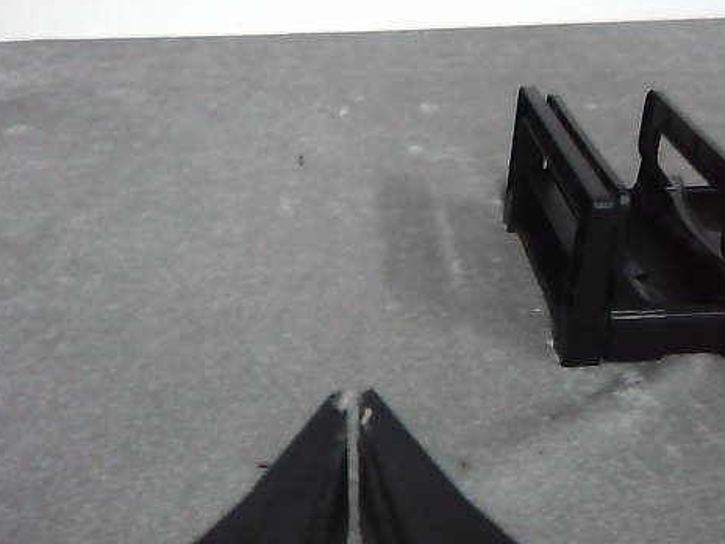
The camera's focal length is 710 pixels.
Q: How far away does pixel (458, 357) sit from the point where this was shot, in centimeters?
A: 30.6 centimeters from the camera.
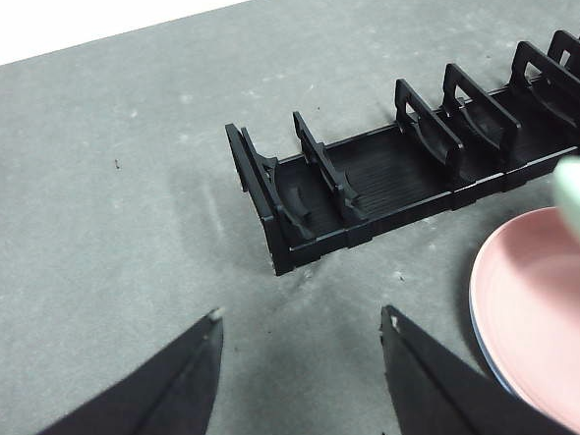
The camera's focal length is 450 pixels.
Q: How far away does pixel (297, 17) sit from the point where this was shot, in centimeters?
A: 64.9 centimeters from the camera.
